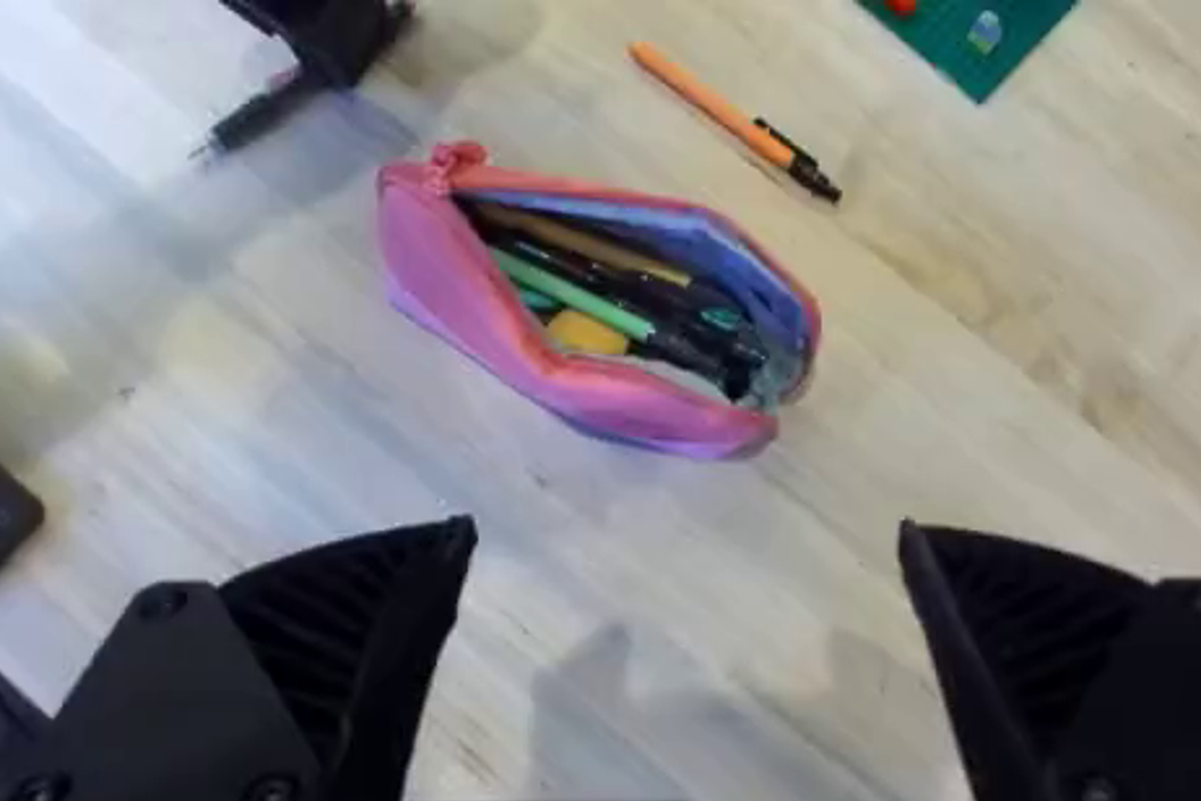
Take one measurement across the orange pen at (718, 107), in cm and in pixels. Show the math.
Physical size ≈ 14.3 cm
Opposite edges: (633, 48), (842, 194)
Apparent size = √((842 - 633)² + (194 - 48)²) = 255 px
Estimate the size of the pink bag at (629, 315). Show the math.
Physical size ≈ 21.6 cm
Opposite edges: (384, 247), (809, 365)
Apparent size = √((809 - 384)² + (365 - 247)²) = 441 px
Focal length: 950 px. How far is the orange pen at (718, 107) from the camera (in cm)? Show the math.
Depth = focal length × physical size / apparent size = 950 × 14.3 / 255 = 53.3 cm
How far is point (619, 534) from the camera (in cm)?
49.0
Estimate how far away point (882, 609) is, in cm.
49.1
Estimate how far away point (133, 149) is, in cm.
51.0
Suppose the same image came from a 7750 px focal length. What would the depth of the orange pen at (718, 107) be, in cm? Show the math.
Depth = focal length × physical size / apparent size = 7750 × 14.3 / 255 = 434.6 cm
